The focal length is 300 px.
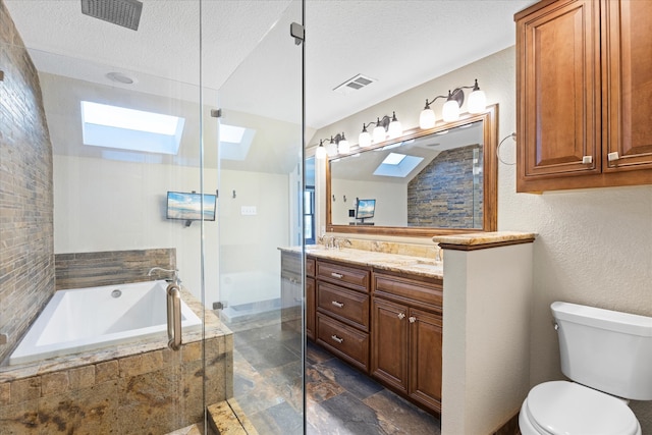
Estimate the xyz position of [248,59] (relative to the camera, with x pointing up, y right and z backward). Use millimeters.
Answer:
(1047, -517, -2014)

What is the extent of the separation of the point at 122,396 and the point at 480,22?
2762 mm

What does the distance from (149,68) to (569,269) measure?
10.4 feet

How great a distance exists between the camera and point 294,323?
63.1 inches

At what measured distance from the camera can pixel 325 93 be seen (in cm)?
278

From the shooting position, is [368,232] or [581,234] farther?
[368,232]

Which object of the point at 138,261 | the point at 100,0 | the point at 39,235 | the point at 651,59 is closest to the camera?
the point at 651,59

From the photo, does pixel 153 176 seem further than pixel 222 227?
Yes

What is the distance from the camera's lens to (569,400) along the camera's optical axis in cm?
130

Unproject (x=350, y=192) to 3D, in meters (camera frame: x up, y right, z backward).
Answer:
(0.28, 0.27, -3.33)

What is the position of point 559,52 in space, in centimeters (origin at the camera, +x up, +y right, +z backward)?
(78, 111, -144)

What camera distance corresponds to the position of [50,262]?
2.30 meters

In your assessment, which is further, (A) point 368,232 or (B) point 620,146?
(A) point 368,232

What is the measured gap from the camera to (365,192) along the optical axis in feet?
10.4

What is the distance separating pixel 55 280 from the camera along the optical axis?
238cm

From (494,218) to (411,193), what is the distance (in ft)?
2.50

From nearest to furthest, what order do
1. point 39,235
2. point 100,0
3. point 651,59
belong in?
point 651,59, point 100,0, point 39,235

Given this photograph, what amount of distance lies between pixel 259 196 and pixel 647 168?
181 centimetres

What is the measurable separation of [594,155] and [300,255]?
139 cm

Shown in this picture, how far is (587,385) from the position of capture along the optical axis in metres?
1.45

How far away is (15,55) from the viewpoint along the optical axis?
1.85 metres

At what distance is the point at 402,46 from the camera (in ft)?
6.55

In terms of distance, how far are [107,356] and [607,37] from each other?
8.88 feet
